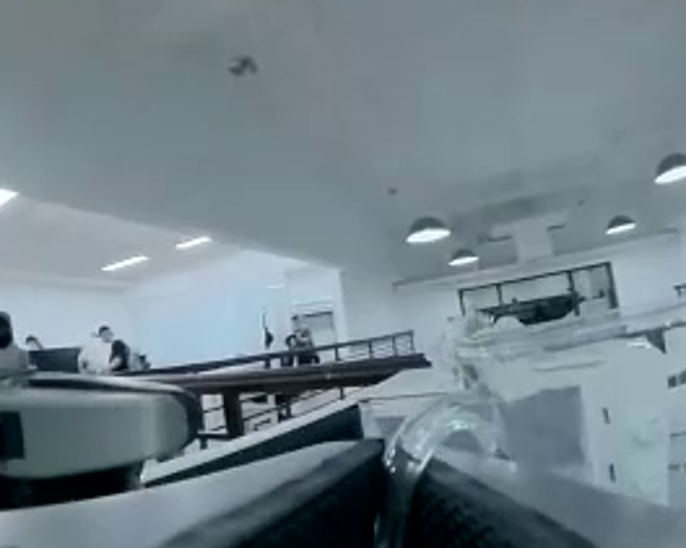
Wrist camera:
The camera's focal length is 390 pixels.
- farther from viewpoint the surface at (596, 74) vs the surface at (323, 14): The surface at (596, 74)
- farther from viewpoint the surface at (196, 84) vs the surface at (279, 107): The surface at (279, 107)
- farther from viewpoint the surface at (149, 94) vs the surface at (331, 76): The surface at (331, 76)
